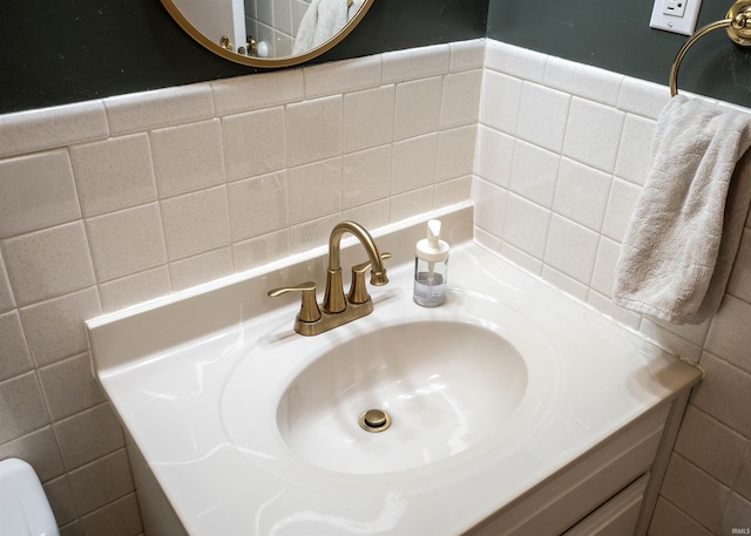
1. Next, the distance between the bathroom sink near [399, 378] and the brushed gold faucet near [335, 286]. Roughly is fine.
0.2 meters.
2. What's the distance to the soap dispenser pump from the camera position? Roughly is fine.
1.7 meters.
3. What's the camera's distance to the faucet spout? Roughly is fine.
1.6 meters.
4. How far into the scene is the square white tile near [114, 174], counting from the camera? Roughly is fine.
1.4 meters.
5. Quick sanity check: point [398, 235] more than 4.3 meters out from the camera?
No.
6. So how far away from us is the brushed gold faucet in this picture? Roughly is fine.
1.6 meters.
7. What's the camera depth reading for the faucet handle near [306, 302]? Roughly is fine.
1.6 meters.
